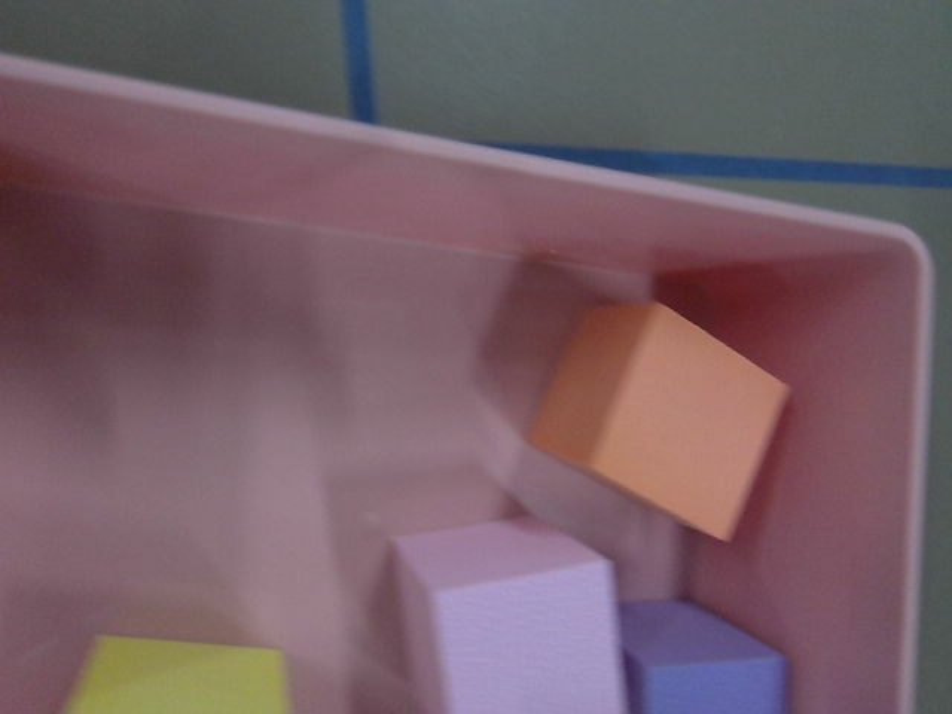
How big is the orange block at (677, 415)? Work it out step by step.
Physical span ~ 8.3 cm
Edges: (564, 358), (762, 459)
Apparent span = sqrt((762 - 564)**2 + (459 - 358)**2) = 222 px
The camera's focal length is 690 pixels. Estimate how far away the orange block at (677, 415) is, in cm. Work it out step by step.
Distance from the camera = focal length * physical span / apparent span = 690 * 8.3 / 222 = 25.8 cm
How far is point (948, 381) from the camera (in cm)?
35.9
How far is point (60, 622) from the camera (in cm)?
24.3
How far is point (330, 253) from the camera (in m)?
0.265
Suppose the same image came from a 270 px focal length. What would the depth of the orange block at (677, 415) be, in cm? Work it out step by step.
Distance from the camera = focal length * physical span / apparent span = 270 * 8.3 / 222 = 10.1 cm
